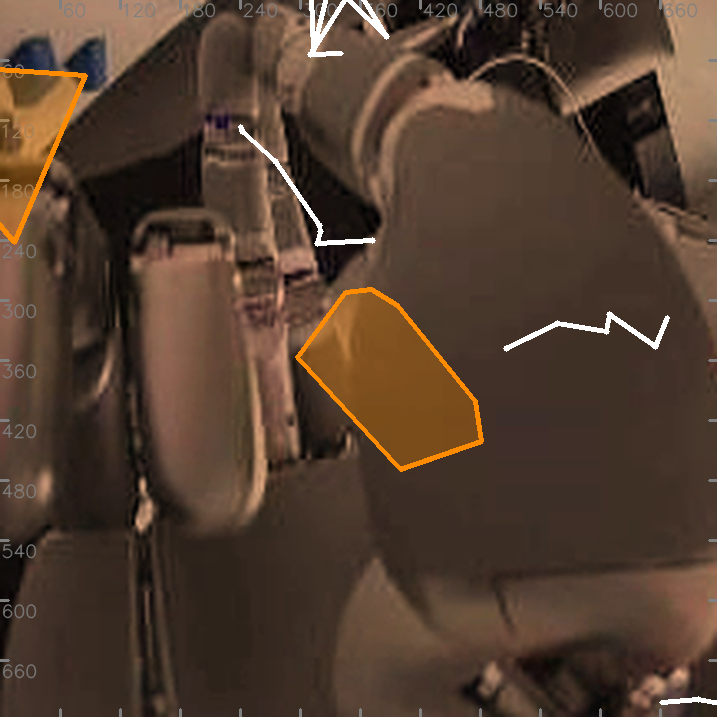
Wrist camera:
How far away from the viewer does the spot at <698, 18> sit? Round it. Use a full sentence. The camera sees the spot at <698, 18> at a depth of 187 cm.
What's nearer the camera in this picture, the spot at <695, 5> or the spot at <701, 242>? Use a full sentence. Of the two, the spot at <695, 5> and the spot at <701, 242>, the one nearest the camera is the spot at <701, 242>.
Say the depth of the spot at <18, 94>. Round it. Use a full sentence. The spot at <18, 94> sits 14 cm from the camera.
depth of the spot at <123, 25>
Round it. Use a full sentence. From the viewpoint of this photo, the spot at <123, 25> is 18 cm away.
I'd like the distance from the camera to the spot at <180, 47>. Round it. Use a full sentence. The camera is separated from the spot at <180, 47> by 28 cm.
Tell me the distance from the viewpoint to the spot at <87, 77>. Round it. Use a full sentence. The spot at <87, 77> is at a depth of 17 cm.
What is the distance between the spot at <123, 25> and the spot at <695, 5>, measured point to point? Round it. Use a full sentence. distance from the spot at <123, 25> to the spot at <695, 5> is roughly 314 cm
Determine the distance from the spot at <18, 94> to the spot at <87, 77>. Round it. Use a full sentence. The real-world distance between the spot at <18, 94> and the spot at <87, 77> is approximately 4 cm.
